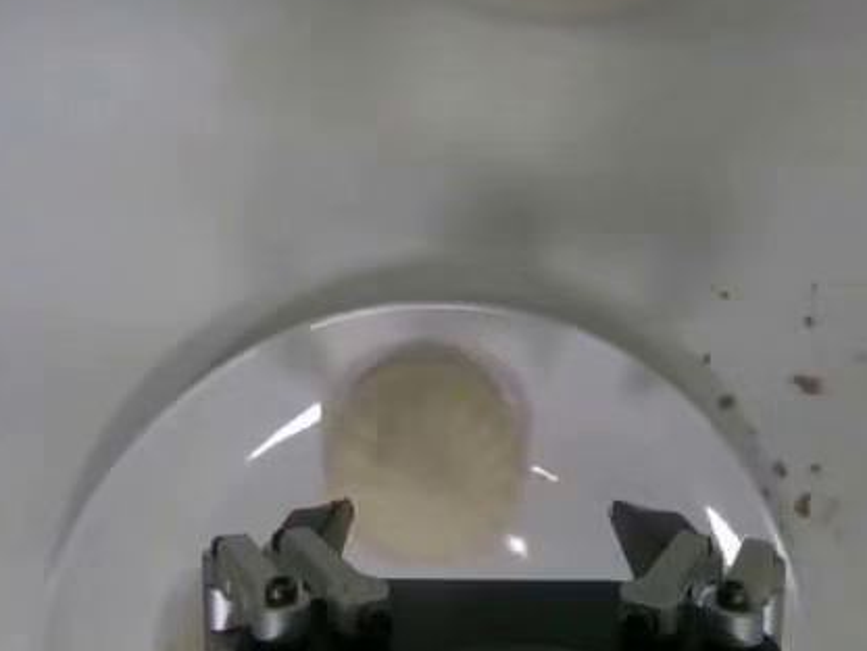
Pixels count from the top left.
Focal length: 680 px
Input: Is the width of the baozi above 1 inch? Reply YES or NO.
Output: YES.
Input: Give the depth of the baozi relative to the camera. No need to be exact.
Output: 11 inches.
